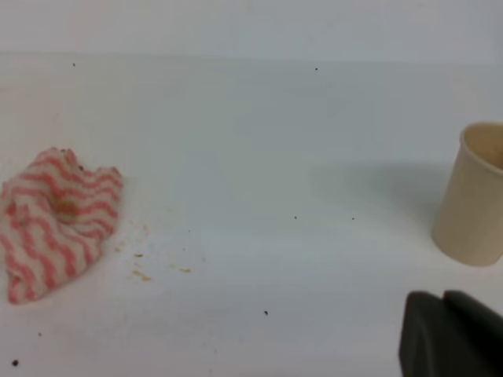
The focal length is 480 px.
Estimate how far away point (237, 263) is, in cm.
33.5
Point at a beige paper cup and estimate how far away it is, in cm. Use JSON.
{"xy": [468, 227], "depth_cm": 35.0}
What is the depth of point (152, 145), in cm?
42.6
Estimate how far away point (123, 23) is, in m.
0.521
